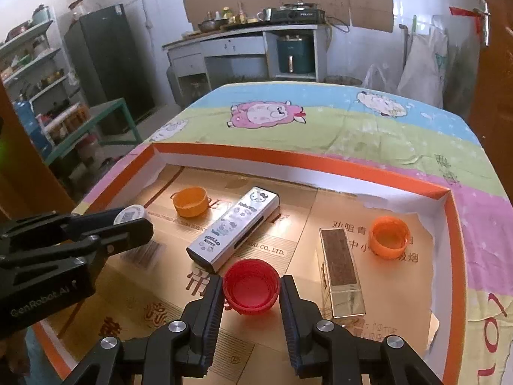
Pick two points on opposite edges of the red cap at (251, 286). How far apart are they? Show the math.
Physical span ≈ 3.0 cm
Edges: (251, 258), (251, 315)
Apparent span = 315 - 258 = 57 px
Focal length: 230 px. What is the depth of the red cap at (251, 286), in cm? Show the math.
Depth = focal length × physical span / apparent span = 230 × 3.0 / 57 = 12.1 cm
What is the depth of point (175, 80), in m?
1.769
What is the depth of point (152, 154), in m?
0.242
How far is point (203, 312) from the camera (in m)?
0.085
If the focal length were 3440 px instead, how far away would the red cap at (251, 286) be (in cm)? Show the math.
Depth = focal length × physical span / apparent span = 3440 × 3.0 / 57 = 181.1 cm
